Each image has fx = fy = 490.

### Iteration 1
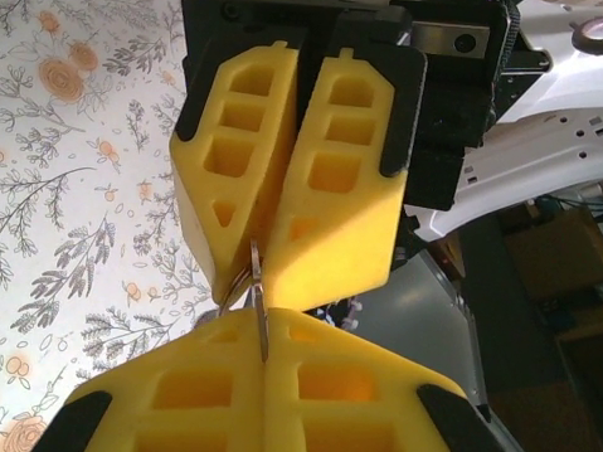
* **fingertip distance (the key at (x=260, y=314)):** 1.1 centimeters

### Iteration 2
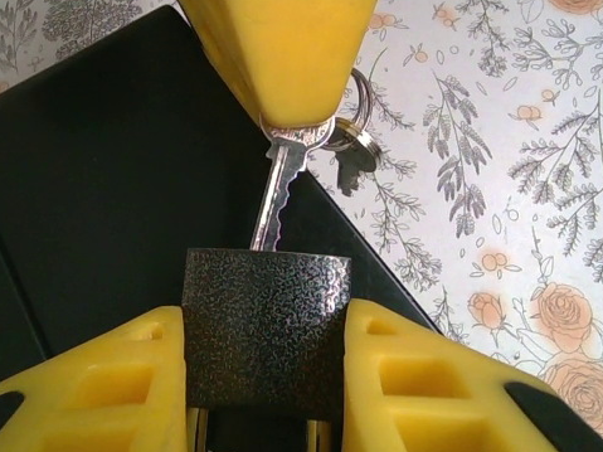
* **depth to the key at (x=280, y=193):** 10.4 centimeters

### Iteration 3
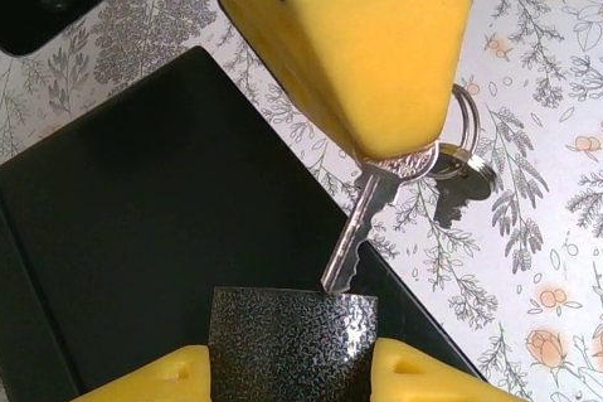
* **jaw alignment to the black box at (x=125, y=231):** Left by 4.0 centimeters / up by 1.0 centimeters
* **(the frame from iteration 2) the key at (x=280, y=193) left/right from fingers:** Right by 0.4 centimeters
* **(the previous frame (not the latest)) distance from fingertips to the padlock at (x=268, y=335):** 1.0 centimeters

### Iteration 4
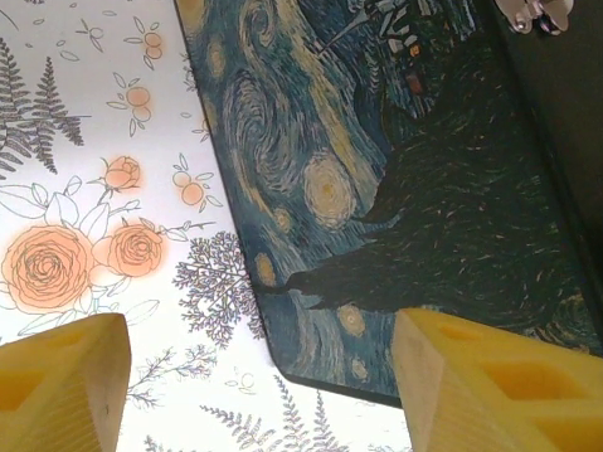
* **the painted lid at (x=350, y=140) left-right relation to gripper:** Right
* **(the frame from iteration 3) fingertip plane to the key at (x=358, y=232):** 1.5 centimeters
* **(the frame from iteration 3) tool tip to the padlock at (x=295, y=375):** 0.7 centimeters
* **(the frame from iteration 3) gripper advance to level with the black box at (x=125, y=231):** 3.6 centimeters
